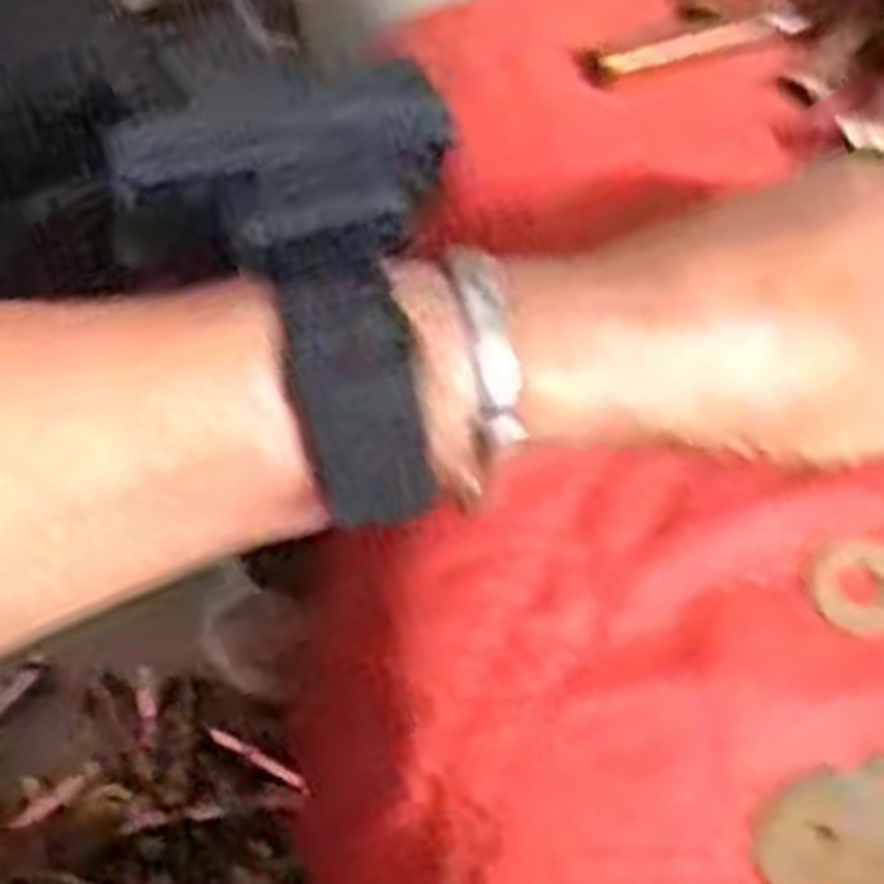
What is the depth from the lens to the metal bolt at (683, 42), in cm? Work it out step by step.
Edges: (586, 70), (804, 17)
Actual size across the view ≈ 6.2 cm
Apparent size = √((804 - 586)² + (70 - 17)²) = 224 px
Focal length ≈ 1570 px
Distance = focal length × actual size / apparent size = 1570 × 6.2 / 224 = 43.5 cm
